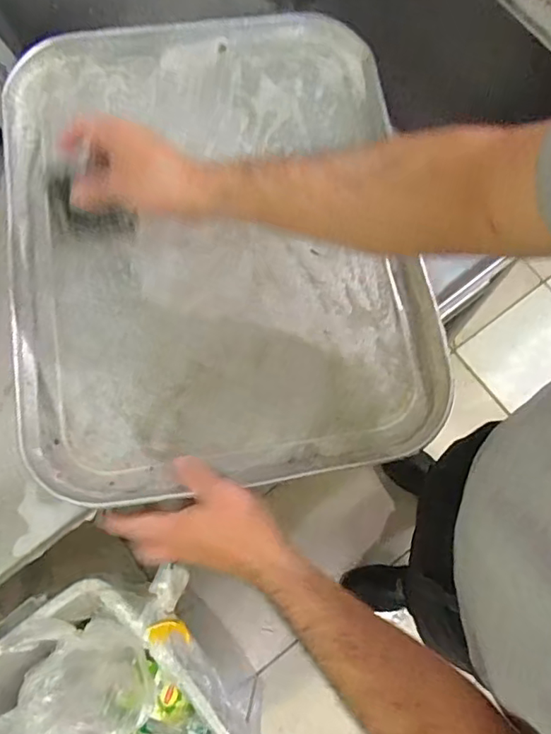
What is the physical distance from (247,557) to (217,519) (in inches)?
1.38

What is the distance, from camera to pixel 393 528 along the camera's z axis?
1298mm

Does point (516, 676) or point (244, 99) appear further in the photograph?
point (244, 99)

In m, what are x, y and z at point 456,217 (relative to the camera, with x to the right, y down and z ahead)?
(0.118, -0.097, 0.367)

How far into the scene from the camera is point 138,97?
22.54 inches

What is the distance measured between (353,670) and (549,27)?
0.622 metres

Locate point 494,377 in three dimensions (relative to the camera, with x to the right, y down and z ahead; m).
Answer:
(0.564, 0.029, 1.429)

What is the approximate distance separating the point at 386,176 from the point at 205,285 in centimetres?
20.9

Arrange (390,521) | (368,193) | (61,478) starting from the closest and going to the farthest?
(368,193)
(61,478)
(390,521)

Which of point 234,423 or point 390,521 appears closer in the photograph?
point 234,423

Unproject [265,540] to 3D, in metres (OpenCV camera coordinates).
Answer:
(-0.007, 0.126, 0.401)

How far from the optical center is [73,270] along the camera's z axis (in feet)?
1.704

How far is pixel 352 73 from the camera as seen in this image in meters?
0.582

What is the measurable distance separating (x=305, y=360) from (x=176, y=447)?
135 mm

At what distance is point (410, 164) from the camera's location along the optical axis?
1.209 ft

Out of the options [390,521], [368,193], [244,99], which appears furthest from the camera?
[390,521]

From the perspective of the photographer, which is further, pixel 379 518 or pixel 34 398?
pixel 379 518

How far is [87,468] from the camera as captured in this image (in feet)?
1.531

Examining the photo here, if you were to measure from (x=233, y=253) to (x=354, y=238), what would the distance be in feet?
0.530

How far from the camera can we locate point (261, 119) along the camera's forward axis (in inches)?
22.84

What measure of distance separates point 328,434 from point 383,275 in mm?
156

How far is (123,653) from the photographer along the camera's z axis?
75.8cm

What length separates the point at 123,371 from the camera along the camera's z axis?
494 mm
